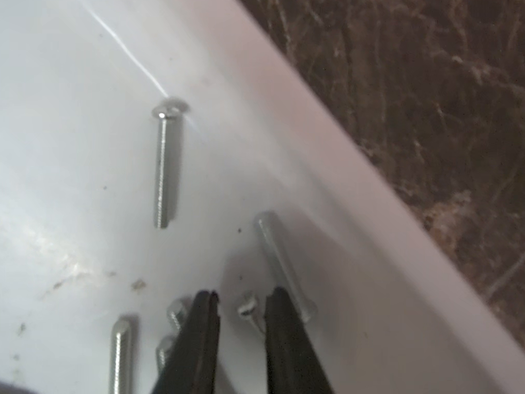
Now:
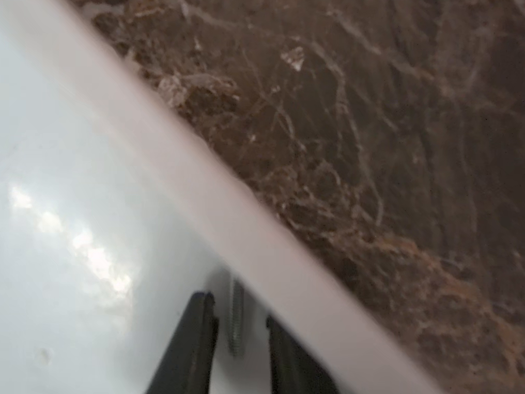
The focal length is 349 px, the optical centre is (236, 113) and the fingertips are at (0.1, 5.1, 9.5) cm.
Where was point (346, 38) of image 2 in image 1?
out of view
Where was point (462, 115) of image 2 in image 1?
[379, 14]
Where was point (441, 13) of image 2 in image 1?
out of view
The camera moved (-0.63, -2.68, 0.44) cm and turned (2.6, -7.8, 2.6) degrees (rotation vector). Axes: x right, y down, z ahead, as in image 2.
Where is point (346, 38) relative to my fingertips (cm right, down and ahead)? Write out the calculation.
Same point in image 1: out of view, so can't triangulate
Depth by eye: about 9.8 cm
Right of the camera = (x - centre x) * depth / focal length = (346 - 236) * 9.8 / 349 = 3.1 cm
Down from the camera = (y - centre y) * depth / focal length = (38 - 113) * 9.8 / 349 = -2.1 cm
Offset = (right, down, depth) - fingertips = (3.1, -2.1, 9.8) - (0.1, 5.1, 9.5) = (3.0, -7.2, 0.3) cm
Would closing now pinch that exact spot? no
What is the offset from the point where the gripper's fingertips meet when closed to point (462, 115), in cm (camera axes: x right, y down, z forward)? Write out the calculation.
Same point in image 1: (379, 14)
Lens distortion: small, but non-square pixels can throw off triangulation
Depth by eye: about 9.9 cm
Right of the camera = (x - centre x) * depth / focal length = (462 - 236) * 9.9 / 349 = 6.4 cm
Down from the camera = (y - centre y) * depth / focal length = (115 - 113) * 9.9 / 349 = 0.1 cm
Offset = (right, down, depth) - fingertips = (6.4, 0.1, 9.9) - (0.1, 5.1, 9.5) = (6.3, -5.0, 0.4) cm
Would closing now pinch that exact spot? no
